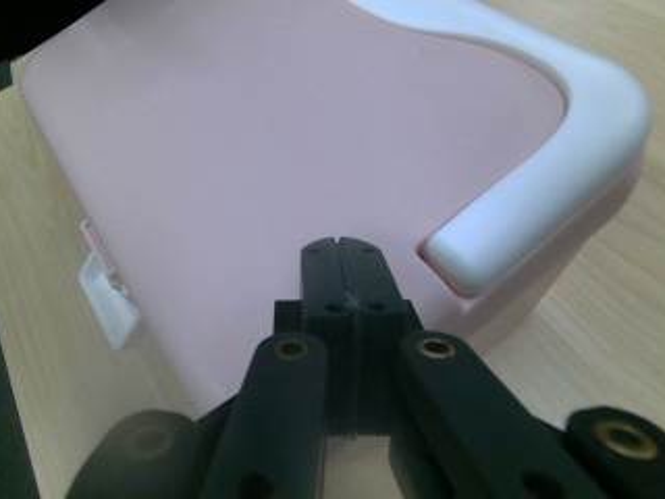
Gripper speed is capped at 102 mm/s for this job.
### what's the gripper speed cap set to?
102 mm/s

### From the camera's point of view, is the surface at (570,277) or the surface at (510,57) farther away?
surface at (570,277)

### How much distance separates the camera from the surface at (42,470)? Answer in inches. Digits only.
10.2

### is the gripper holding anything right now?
no, jaws closed and empty

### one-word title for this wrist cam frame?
Box

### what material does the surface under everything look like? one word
Wood

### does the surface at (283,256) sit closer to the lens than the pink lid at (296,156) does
yes

